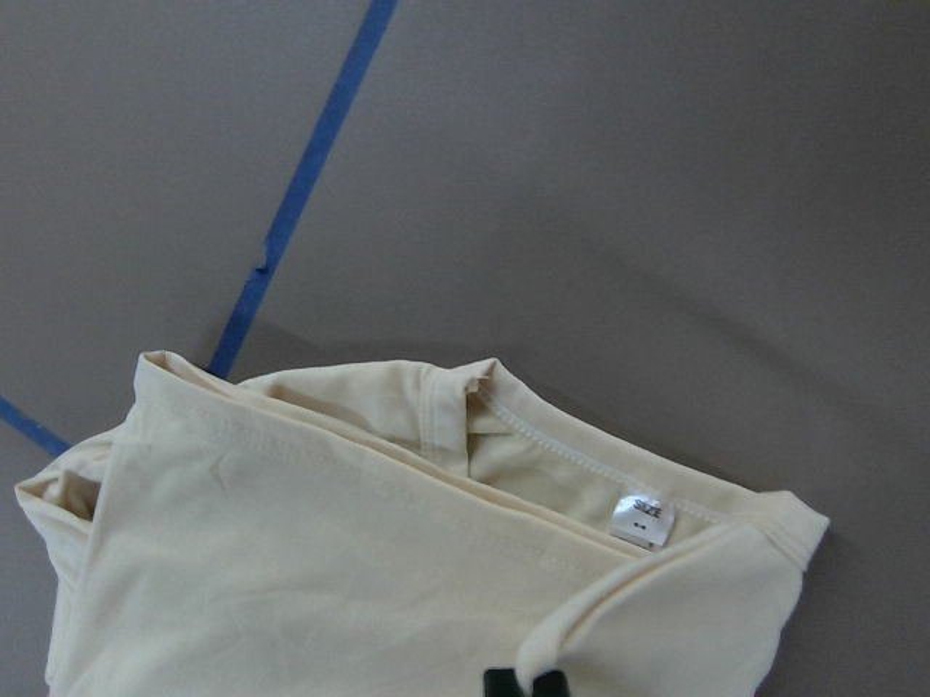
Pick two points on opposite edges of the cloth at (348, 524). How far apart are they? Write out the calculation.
Real size ≈ 31.9 cm
Edges: (32, 524), (827, 524)
Size in pixels = 827 - 32 = 795 px
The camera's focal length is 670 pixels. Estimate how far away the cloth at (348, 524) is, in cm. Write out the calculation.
Depth = focal length × real size / size in pixels = 670 × 31.9 / 795 = 26.9 cm
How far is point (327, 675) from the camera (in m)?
0.259
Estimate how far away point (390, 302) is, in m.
0.267
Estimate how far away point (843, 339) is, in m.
0.228
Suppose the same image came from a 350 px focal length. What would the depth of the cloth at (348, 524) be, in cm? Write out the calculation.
Depth = focal length × real size / size in pixels = 350 × 31.9 / 795 = 14.0 cm
